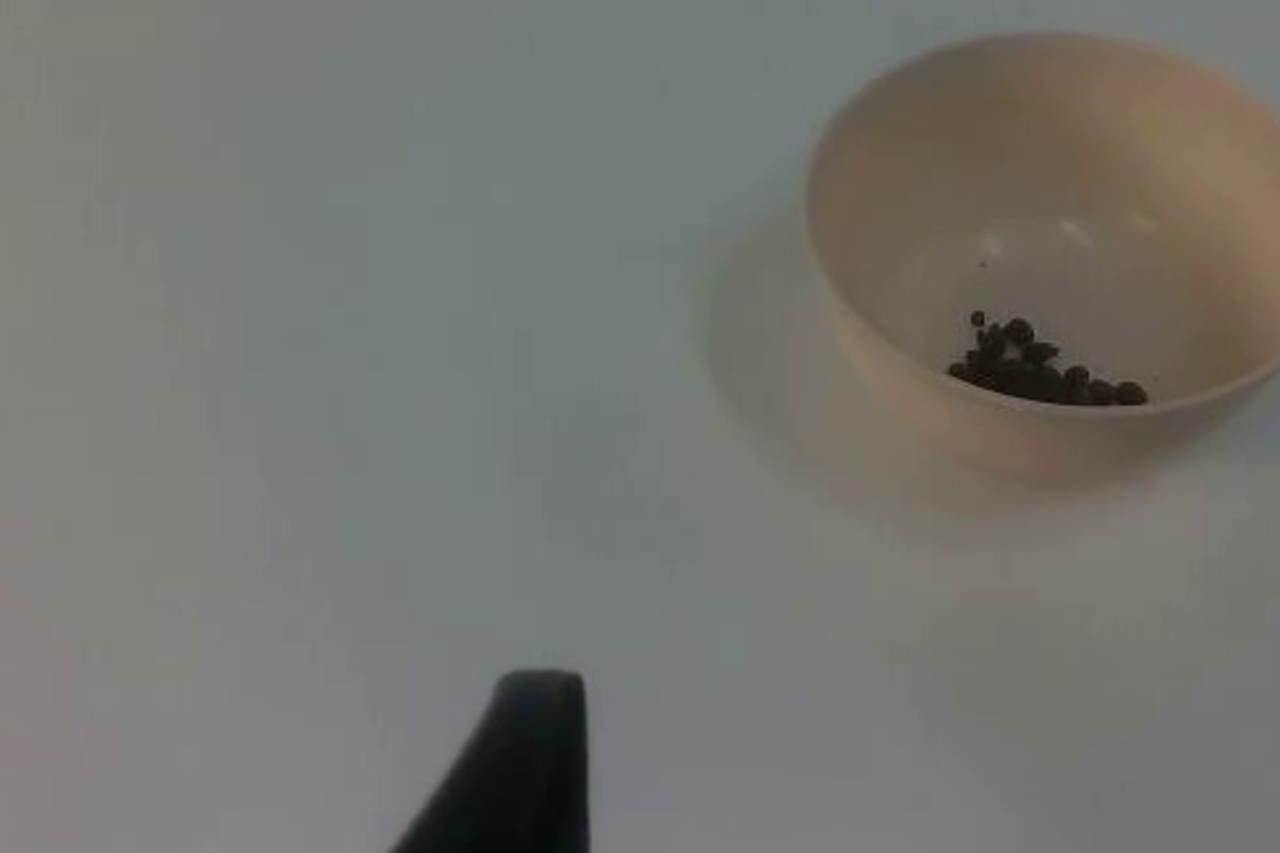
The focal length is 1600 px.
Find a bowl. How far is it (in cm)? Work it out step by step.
Location: (1077, 242)
Edges: (865, 375), (1252, 97)
Size in the image = sqrt((1252 - 865)^2 + (375 - 97)^2) = 477 px
Physical size: about 14.3 cm
Distance from the camera = focal length * physical size / size in the image = 1600 * 14.3 / 477 = 48.0 cm
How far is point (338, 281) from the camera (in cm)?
53.3
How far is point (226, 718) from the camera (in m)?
0.43
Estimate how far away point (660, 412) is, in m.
0.49
